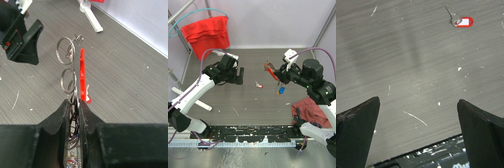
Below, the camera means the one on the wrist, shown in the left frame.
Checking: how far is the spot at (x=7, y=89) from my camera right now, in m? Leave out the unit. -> 0.523
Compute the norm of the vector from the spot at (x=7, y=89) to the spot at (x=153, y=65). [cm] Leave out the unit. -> 62.5
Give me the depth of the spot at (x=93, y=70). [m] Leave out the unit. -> 0.587
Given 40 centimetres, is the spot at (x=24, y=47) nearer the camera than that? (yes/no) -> Yes.
